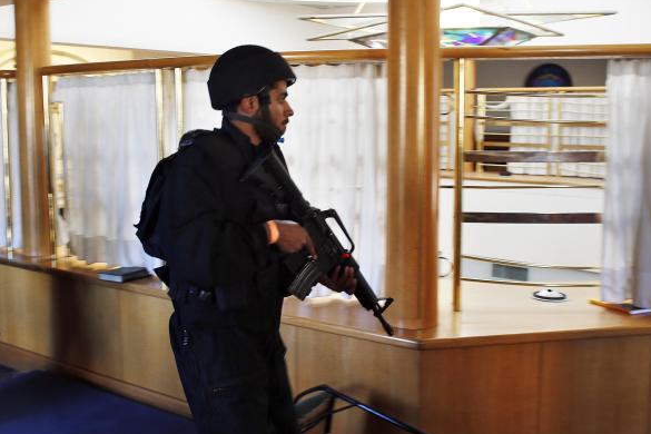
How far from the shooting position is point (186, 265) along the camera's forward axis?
215 centimetres

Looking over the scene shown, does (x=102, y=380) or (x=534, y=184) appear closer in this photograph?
(x=102, y=380)

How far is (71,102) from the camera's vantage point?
164 inches

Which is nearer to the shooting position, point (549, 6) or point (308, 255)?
point (308, 255)

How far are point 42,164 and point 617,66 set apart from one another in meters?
3.40

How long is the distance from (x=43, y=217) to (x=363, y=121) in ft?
7.79

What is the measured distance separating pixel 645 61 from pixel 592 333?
1247mm

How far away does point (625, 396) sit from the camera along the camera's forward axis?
3.27 meters

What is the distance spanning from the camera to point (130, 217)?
13.3 feet

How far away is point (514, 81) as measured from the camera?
13383mm

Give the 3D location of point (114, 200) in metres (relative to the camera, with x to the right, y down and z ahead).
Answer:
(-1.28, -0.10, 4.09)

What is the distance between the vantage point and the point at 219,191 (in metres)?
2.18

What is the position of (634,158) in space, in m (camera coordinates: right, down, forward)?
(1.41, -0.27, 3.30)

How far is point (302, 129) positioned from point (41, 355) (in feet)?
7.90

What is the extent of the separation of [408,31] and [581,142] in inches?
305

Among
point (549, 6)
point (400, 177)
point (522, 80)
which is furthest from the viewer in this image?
point (522, 80)

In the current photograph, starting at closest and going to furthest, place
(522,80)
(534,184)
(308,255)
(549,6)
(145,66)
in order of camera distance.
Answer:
(308,255) < (145,66) < (534,184) < (549,6) < (522,80)

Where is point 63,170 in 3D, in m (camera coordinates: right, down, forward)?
(-1.66, -0.29, 4.27)

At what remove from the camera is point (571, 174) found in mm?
8821

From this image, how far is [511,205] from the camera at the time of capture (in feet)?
29.2

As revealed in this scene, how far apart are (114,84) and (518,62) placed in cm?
1059

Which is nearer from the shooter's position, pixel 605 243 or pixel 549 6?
pixel 605 243

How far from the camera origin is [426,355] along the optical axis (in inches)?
120
